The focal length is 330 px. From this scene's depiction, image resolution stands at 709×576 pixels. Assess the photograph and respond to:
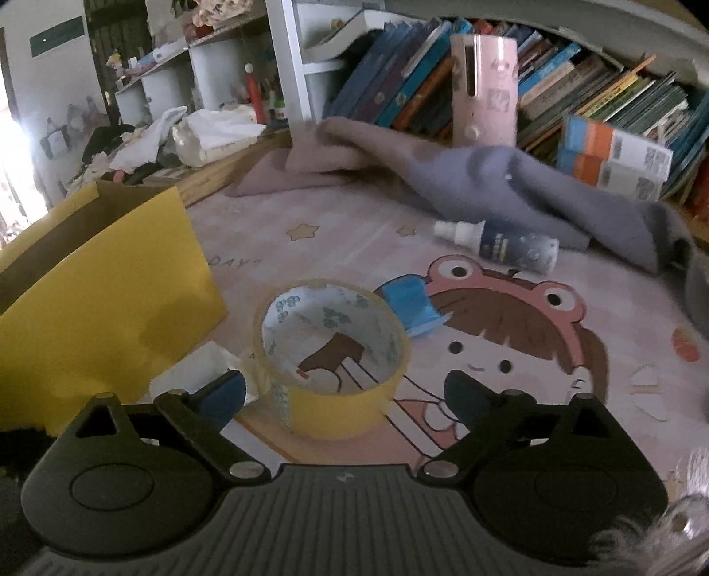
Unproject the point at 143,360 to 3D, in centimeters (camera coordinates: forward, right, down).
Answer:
(20.4, -14.4, 4.7)

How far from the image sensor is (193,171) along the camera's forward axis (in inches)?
17.71

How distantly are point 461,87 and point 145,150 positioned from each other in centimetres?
65.1

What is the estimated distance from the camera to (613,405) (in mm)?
153

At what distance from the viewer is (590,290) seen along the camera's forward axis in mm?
230

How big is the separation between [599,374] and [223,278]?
12.97 inches

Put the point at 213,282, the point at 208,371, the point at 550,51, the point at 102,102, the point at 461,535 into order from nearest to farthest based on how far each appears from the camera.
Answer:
the point at 461,535, the point at 208,371, the point at 213,282, the point at 550,51, the point at 102,102

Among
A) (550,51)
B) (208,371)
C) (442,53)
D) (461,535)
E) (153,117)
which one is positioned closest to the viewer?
(461,535)

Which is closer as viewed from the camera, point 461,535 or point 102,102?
point 461,535

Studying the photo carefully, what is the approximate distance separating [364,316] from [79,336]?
184 mm

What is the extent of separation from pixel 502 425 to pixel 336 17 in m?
0.705

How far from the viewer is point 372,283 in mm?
273

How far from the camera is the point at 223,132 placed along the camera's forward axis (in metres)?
0.390

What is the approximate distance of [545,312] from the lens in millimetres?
222

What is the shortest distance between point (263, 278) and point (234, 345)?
0.258 feet

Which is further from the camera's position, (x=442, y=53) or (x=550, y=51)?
(x=442, y=53)

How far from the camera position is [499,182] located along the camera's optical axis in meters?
0.281

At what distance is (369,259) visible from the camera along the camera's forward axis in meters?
0.298

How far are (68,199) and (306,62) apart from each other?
411 millimetres

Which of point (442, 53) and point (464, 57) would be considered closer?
point (464, 57)

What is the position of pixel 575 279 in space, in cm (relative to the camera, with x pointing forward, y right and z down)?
(24.3, 20.7, -1.4)

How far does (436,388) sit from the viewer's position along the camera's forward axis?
0.631ft

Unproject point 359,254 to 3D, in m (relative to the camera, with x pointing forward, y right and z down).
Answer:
(0.307, 0.015, -0.038)
